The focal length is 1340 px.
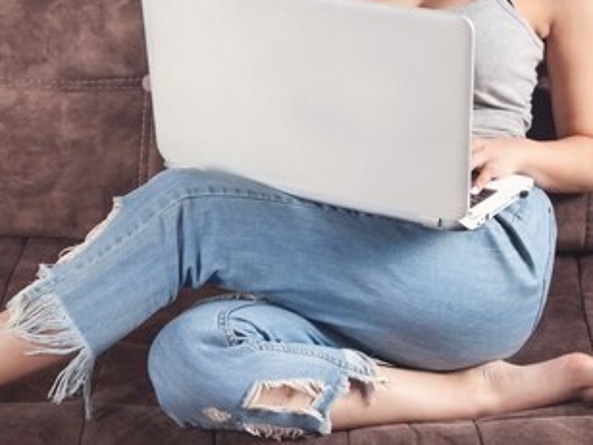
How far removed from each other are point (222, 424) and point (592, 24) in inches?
26.2

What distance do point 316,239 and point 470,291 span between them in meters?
0.18

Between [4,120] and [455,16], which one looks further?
[4,120]

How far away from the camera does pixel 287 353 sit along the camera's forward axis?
4.70ft

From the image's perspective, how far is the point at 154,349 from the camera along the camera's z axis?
145cm

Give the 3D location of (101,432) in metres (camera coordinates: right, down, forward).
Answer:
(-0.21, 0.23, 1.44)

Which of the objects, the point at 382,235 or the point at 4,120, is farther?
the point at 4,120

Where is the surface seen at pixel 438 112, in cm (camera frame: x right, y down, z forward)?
(13, -10, 126)

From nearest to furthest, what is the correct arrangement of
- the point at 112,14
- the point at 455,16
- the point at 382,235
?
the point at 455,16, the point at 382,235, the point at 112,14

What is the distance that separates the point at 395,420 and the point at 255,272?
22cm

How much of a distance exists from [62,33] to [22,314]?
49cm

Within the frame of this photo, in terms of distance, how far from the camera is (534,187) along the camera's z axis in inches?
64.5

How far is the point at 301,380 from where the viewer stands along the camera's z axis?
1.42 metres

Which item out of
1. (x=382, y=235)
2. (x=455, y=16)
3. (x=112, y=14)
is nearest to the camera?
(x=455, y=16)

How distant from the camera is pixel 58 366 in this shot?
1.55m

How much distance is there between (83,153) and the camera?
70.6 inches

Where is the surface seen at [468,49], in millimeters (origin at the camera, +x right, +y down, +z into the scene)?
(152, -153, 1201)

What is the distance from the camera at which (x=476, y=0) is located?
1.64 meters

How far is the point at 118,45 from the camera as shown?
1772mm

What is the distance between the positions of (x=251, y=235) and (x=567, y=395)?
391 mm

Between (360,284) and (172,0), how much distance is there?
0.37 m

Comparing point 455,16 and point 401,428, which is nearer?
point 455,16

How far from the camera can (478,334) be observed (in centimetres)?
149
